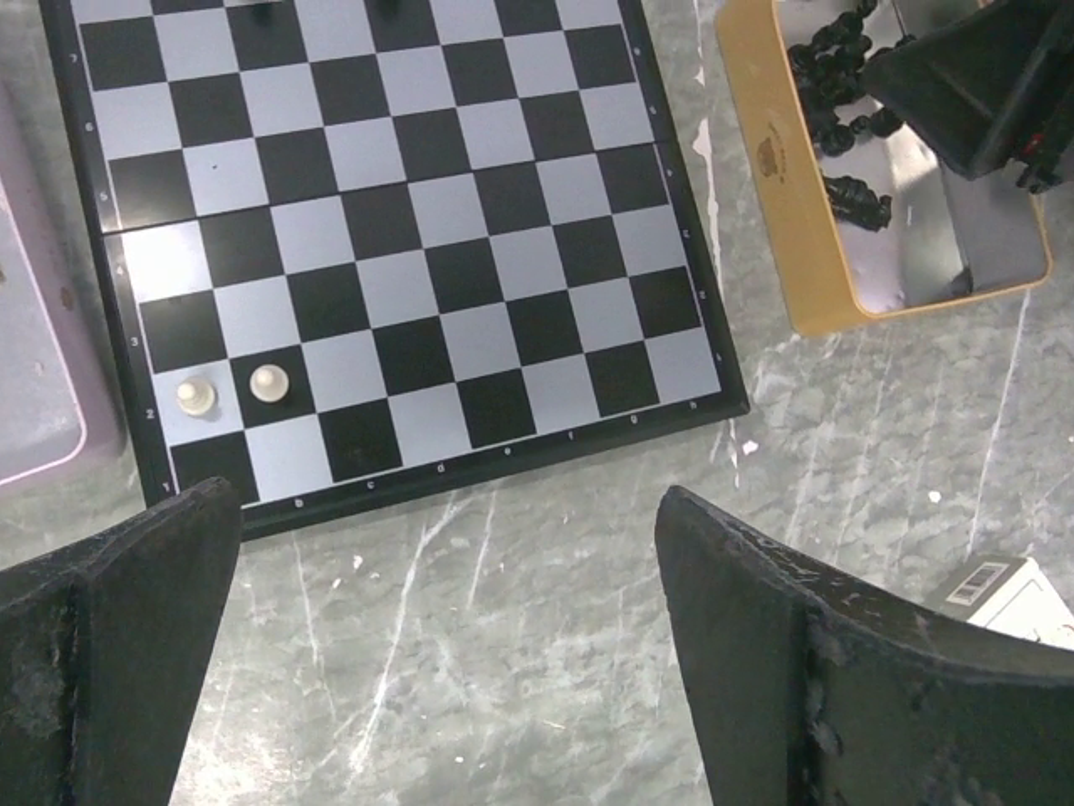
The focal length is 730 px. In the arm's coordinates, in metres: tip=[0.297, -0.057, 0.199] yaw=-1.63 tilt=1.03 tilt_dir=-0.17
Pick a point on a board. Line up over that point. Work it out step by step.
Board: at (390, 200)
Where the gripper would land: (388, 498)
Offset right in the picture ≈ -0.003 m
Offset up in the picture ≈ 0.136 m
Picture right, in the arm's axes = (cos(yaw), sin(yaw)) = (cos(-1.63), sin(-1.63)) = (-0.059, -0.998)
Picture up, in the arm's axes = (-sin(yaw), cos(yaw)) = (0.998, -0.059)
Move = offset right × picture right + offset up × picture up = -0.003 × (-0.059, -0.998) + 0.136 × (0.998, -0.059) = (0.136, -0.005) m
Target = tip + move = (0.297, -0.057) + (0.136, -0.005) = (0.433, -0.062) m
Distance to move = √(0.136² + (-0.005)²) = 0.136 m
Lined up to begin with (within 0.02 m)? 0.136 ≥ 0.02, so no
